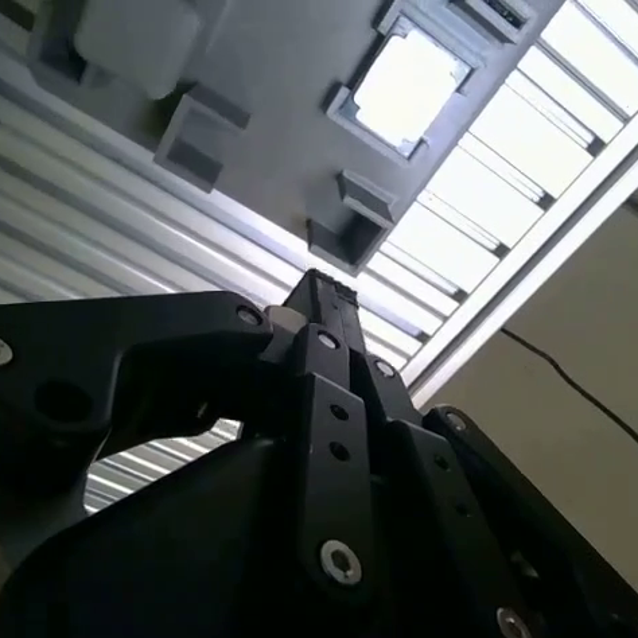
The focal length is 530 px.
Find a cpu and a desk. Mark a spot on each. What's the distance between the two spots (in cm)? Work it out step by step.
Cpu: at (409, 84), depth: about 27.1 cm
Desk: at (521, 135), depth: about 30.7 cm
Offset across the image: about 7.3 cm
Depth offset = 30.7 - 27.1 = 3.6 cm
Straight-line distance = sqrt(offset across the image^2 + depth offset^2) = sqrt(7.3^2 + 3.6^2) = 8.1 cm
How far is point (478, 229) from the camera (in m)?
0.34
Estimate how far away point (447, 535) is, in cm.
7.6
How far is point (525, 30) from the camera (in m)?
0.25
